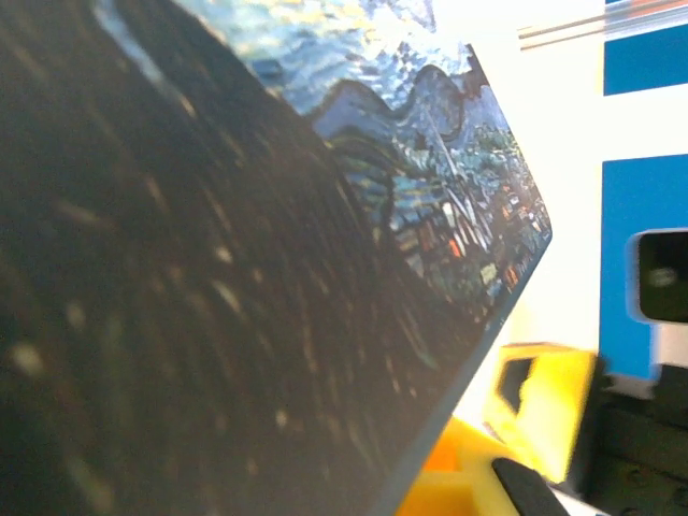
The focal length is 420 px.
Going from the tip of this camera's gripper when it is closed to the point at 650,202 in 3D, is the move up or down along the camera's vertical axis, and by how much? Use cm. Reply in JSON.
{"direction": "up", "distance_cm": 11.7}

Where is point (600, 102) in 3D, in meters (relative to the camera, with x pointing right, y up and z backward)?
(0.429, 0.257, -0.704)

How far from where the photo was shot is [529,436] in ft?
0.54

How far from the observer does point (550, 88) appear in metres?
0.75

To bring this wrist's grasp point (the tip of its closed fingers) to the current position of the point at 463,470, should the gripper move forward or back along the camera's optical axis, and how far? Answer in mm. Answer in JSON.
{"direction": "back", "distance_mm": 33}

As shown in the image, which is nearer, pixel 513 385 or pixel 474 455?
pixel 474 455

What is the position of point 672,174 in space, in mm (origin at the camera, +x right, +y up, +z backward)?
(499, 123, -638)

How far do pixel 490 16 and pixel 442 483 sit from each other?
65.0 centimetres

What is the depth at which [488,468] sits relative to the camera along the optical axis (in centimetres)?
6.0

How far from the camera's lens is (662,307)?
0.19 m

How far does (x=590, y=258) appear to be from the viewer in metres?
0.67

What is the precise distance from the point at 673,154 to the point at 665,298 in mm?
602

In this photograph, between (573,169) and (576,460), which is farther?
(573,169)

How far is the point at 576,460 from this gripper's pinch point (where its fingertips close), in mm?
139

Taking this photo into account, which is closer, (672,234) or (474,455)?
(474,455)

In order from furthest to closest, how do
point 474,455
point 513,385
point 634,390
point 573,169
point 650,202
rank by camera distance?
1. point 573,169
2. point 650,202
3. point 634,390
4. point 513,385
5. point 474,455

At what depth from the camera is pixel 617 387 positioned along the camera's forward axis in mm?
189

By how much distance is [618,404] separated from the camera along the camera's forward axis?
0.18 meters

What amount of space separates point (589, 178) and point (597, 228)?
85mm

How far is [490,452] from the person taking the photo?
6.5cm

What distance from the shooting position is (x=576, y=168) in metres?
0.70

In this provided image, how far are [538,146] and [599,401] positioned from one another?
650 millimetres

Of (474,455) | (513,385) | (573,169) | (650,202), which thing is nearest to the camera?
(474,455)

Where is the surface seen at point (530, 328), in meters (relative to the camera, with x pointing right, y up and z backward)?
(0.306, -0.120, -0.694)

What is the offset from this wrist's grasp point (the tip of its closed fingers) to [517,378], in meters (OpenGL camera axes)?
(0.064, -0.012, -0.067)

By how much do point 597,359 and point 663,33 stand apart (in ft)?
2.45
